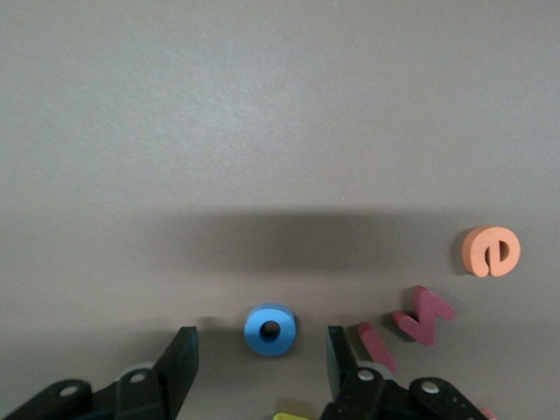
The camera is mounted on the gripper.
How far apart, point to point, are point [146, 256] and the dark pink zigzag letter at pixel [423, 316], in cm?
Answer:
About 13.9 centimetres apart.
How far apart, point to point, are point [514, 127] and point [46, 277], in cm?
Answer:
About 23.9 centimetres apart.
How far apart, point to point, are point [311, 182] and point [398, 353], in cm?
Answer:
About 10.0 centimetres apart.
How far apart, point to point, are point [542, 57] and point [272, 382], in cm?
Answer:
About 20.7 centimetres apart.
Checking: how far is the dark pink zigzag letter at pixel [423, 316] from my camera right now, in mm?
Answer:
Maybe 166 millimetres.
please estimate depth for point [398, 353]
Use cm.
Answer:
Close to 17.6 centimetres.
